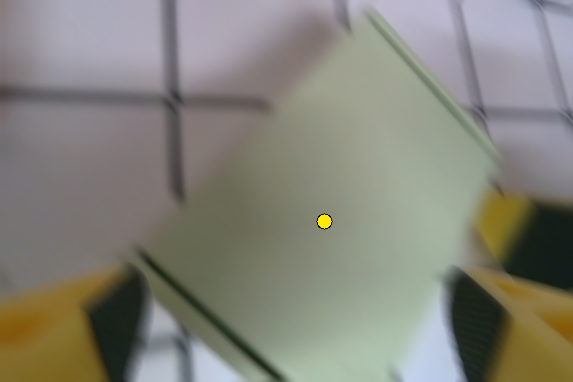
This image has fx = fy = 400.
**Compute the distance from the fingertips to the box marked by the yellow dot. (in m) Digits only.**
0.060

